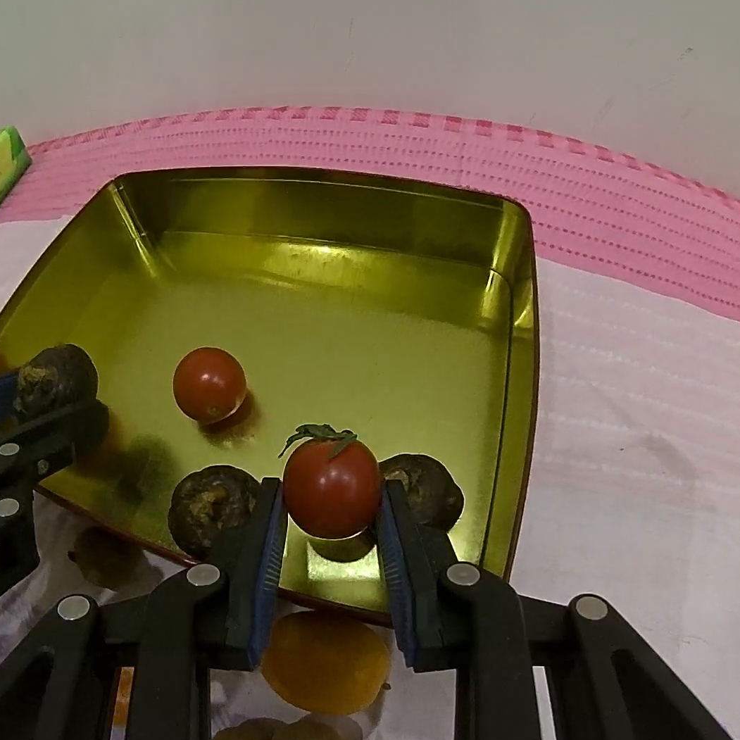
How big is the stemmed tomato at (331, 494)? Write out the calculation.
Real size ≈ 3.0 cm
Opposite edges: (331, 427), (331, 538)
Size in the image = 538 - 427 = 111 px
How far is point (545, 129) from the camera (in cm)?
28.0
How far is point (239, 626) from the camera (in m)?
0.068
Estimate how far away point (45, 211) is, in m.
0.308
